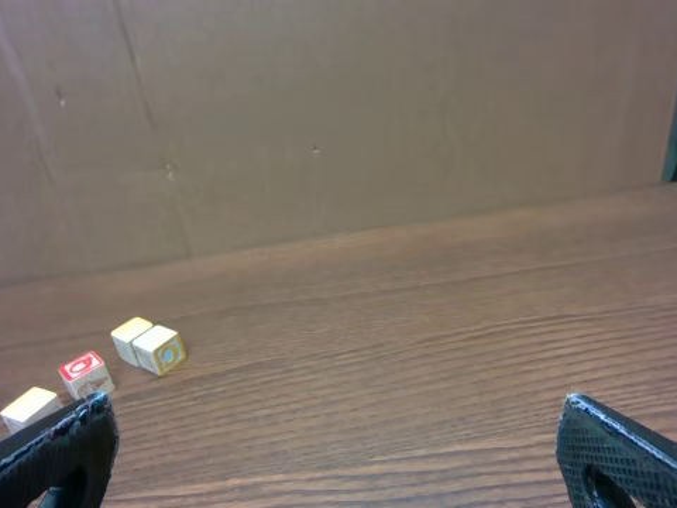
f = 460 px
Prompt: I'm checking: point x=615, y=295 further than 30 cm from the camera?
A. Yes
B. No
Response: A

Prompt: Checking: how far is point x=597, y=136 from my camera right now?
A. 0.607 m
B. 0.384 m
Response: A

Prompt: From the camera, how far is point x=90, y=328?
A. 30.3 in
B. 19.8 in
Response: B

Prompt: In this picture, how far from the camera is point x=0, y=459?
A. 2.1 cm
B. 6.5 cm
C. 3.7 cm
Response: B

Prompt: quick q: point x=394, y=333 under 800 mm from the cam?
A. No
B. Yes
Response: B

